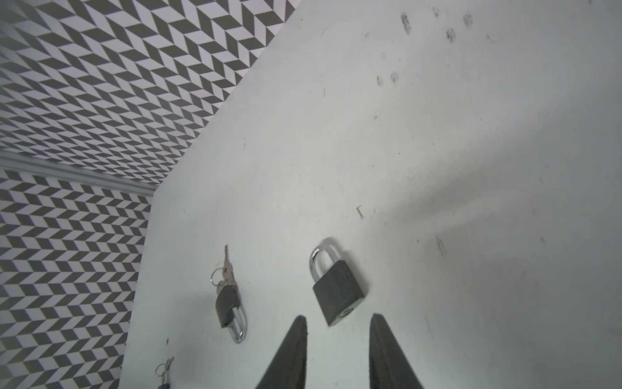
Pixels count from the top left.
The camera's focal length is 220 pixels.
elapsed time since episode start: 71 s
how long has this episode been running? It's been running for 71 s.
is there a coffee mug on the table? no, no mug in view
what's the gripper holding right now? Nothing, the fingers are open and empty.
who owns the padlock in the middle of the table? can't tell from the photo
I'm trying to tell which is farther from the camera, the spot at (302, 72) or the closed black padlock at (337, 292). spot at (302, 72)
